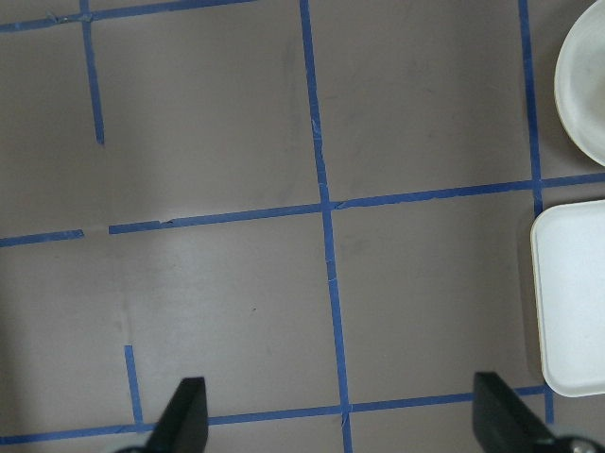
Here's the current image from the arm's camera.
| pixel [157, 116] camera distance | 49.6 cm. |
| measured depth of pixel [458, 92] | 48.9 cm. |
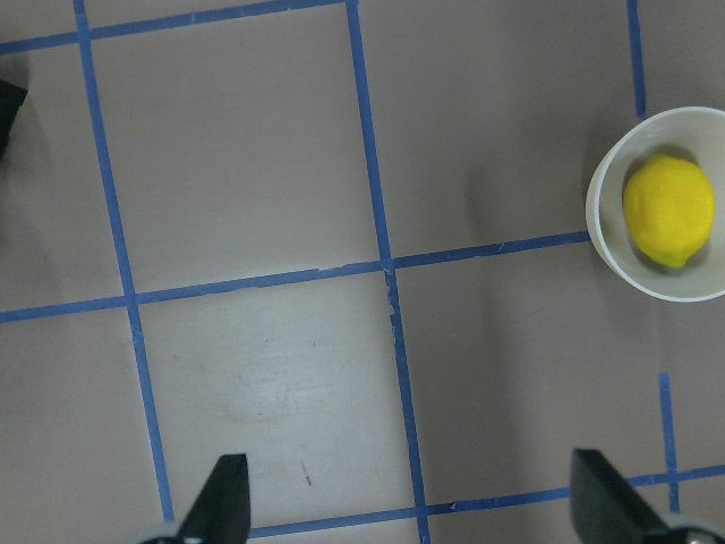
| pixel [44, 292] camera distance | 48.6 cm. |
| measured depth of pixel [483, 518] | 50.3 cm. |
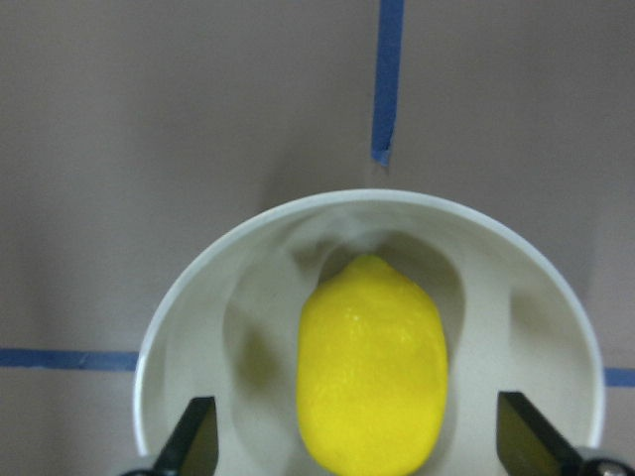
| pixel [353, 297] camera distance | 16.4 cm. |
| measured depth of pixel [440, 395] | 16.7 cm. |
